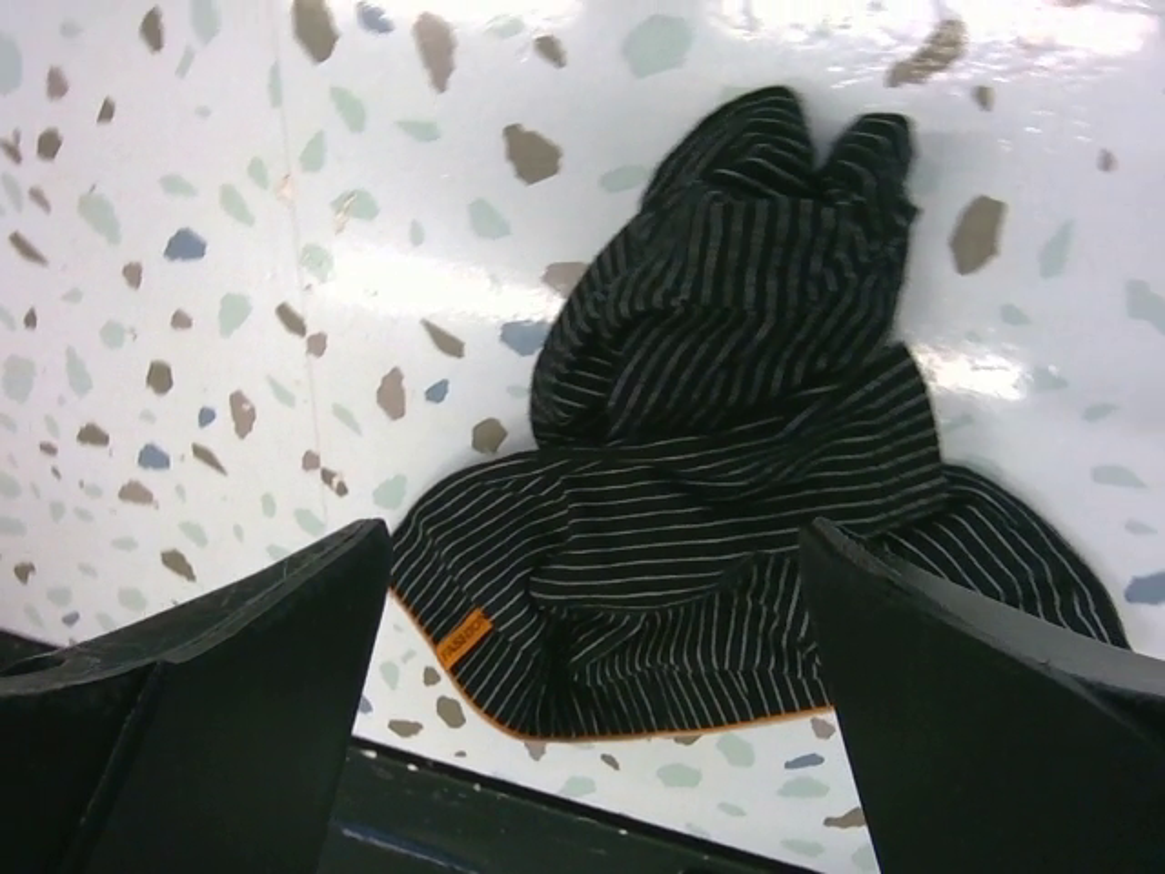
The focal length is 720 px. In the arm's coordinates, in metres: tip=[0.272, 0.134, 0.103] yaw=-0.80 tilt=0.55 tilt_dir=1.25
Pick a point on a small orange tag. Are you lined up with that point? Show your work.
Small orange tag: pixel (466, 636)
Spot straight below the gripper: (649, 435)
Gap right in the picture ≈ -0.071 m
Gap up in the picture ≈ -0.093 m
Picture right, in the arm's axes = (cos(yaw), sin(yaw)) = (cos(-0.80), sin(-0.80)) = (0.697, -0.717)
Picture up, in the arm's axes = (-sin(yaw), cos(yaw)) = (0.717, 0.697)
Move = gap right × picture right + gap up × picture up = -0.071 × (0.697, -0.717) + (-0.093) × (0.717, 0.697) = (-0.116, -0.014) m
Goal = tip + move = (0.272, 0.134) + (-0.116, -0.014) = (0.156, 0.120) m
Distance to move = √((-0.116)² + (-0.014)²) = 0.117 m
Lined up (within 0.02 m)? 0.117 ≥ 0.02, so no
